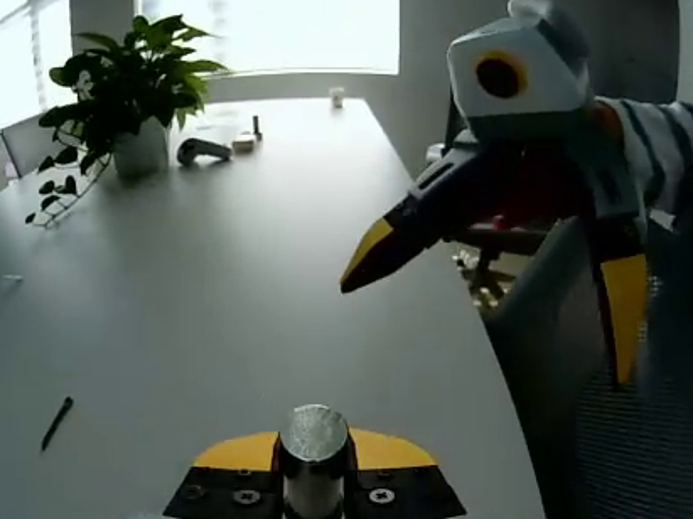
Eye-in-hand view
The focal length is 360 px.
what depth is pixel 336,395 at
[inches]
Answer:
9.7 inches
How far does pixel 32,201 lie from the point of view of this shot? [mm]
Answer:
593 millimeters
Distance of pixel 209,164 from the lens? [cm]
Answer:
71.6 centimeters
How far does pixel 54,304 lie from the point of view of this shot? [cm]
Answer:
30.2 centimeters
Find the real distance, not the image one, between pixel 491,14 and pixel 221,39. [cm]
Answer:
178.4 centimeters
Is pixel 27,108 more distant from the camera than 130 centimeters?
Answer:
yes
